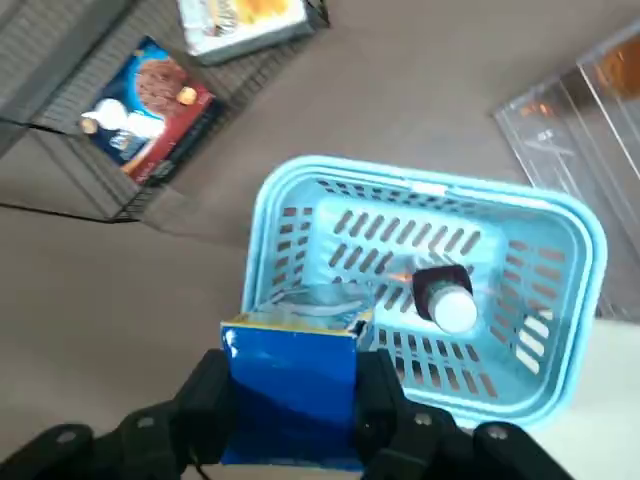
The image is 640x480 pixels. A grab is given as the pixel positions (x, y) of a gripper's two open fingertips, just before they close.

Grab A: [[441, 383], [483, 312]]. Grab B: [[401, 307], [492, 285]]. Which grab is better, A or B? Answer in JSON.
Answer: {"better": "B", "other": "slips"}

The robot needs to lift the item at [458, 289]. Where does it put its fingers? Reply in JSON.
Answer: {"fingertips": [[421, 321], [475, 282]]}

